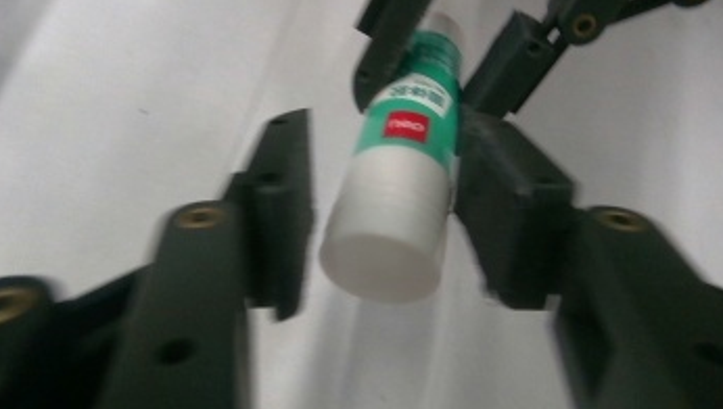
Q: Depth ordering question: point column 182, row 190 in front of point column 423, row 138 relative to the camera? (yes/no)
A: No.
Q: Which is at less depth: the glue stick @ column 393, row 203 or point column 431, row 55?
A: the glue stick @ column 393, row 203
Q: i need the depth for point column 544, row 122
Use cm.
A: Depth: 18 cm.
Q: Depth of point column 542, row 222 from the viewer (cm)?
A: Its depth is about 8 cm.
